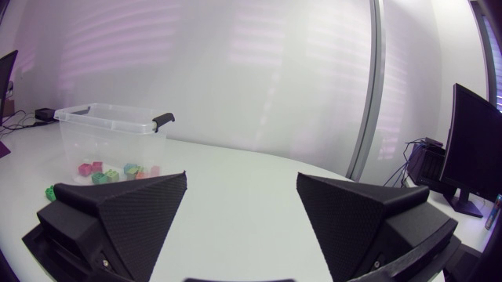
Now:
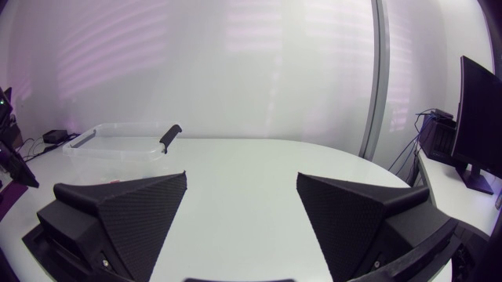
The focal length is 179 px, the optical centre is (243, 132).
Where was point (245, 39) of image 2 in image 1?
[248, 52]
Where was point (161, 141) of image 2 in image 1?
[153, 119]
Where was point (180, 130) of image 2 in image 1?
[173, 119]
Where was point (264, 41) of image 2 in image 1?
[265, 57]
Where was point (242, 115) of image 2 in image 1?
[234, 125]
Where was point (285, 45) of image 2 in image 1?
[285, 63]
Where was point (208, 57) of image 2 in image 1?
[209, 63]
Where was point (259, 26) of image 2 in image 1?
[262, 41]
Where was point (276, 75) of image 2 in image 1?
[272, 90]
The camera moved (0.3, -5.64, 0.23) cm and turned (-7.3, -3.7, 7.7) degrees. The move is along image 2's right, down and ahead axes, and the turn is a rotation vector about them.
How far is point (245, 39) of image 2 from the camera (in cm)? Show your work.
In image 1: (248, 52)
Lens distortion: too large to triangulate
Estimated depth ≈ 68.3 cm
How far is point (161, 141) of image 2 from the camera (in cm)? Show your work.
In image 1: (153, 119)
Lens distortion: too large to triangulate
Estimated depth ≈ 29.7 cm
